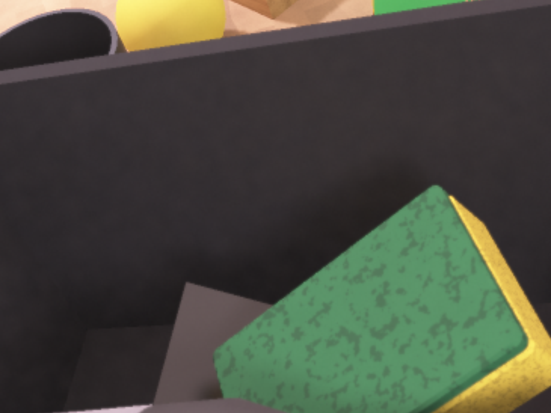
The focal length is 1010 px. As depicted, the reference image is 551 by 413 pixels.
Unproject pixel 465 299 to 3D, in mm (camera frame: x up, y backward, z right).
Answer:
(-25, -281, 52)

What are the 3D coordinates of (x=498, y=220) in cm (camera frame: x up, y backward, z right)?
(-0.6, -41.6, 9.2)

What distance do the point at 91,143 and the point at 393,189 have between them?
0.125 metres

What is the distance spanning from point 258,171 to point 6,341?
0.140 m

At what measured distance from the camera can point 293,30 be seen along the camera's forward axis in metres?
0.361

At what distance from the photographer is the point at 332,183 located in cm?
41.2

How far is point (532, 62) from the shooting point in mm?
351

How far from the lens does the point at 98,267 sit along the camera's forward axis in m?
0.478

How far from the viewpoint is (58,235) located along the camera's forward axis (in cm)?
46.3

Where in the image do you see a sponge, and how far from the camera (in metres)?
[400,335], 0.289 metres

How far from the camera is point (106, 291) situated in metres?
0.493

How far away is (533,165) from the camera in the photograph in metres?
0.389

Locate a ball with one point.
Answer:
(169, 6)

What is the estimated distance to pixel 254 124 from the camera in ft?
1.284
